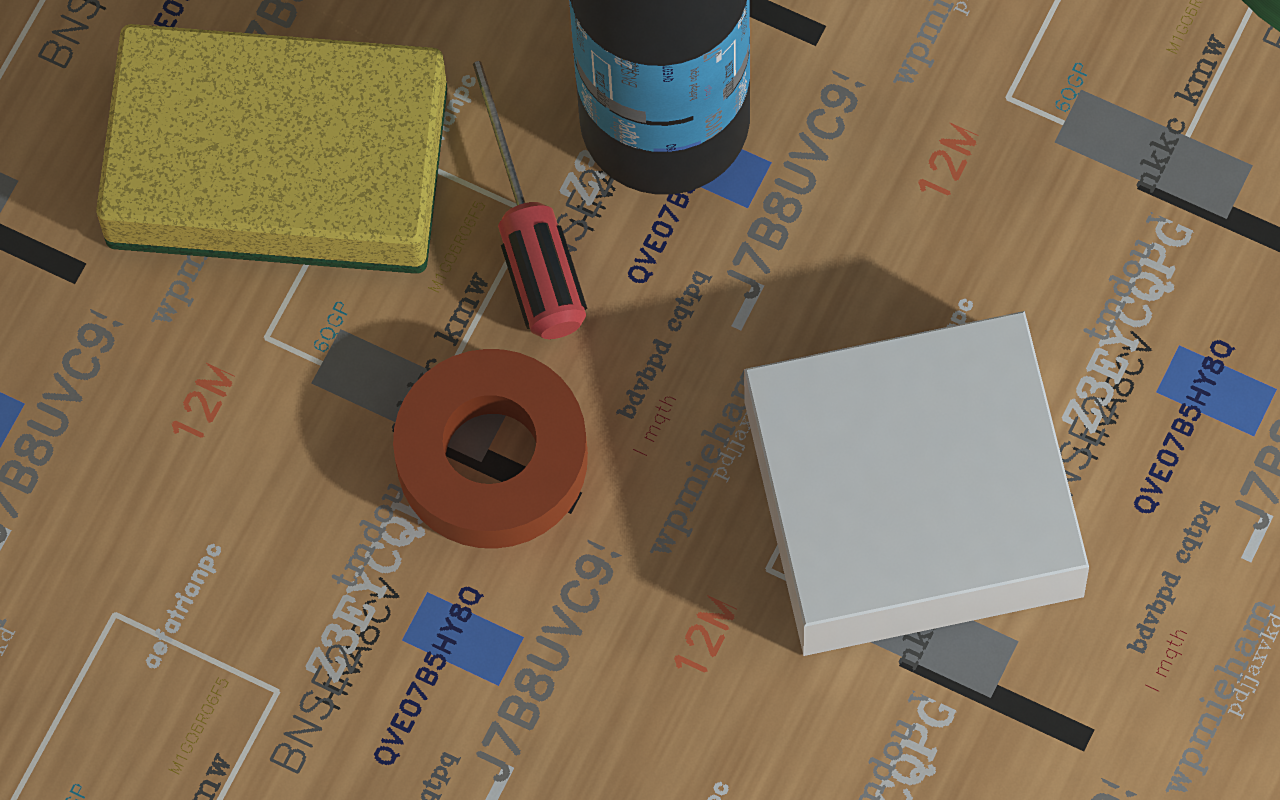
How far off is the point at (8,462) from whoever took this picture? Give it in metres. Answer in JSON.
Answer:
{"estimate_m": 1.95}
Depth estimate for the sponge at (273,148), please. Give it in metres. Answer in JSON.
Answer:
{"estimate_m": 1.96}
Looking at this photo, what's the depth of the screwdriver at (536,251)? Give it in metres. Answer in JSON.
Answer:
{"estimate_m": 1.95}
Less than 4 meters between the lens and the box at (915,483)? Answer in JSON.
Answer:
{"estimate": true}
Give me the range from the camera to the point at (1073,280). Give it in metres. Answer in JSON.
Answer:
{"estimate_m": 1.97}
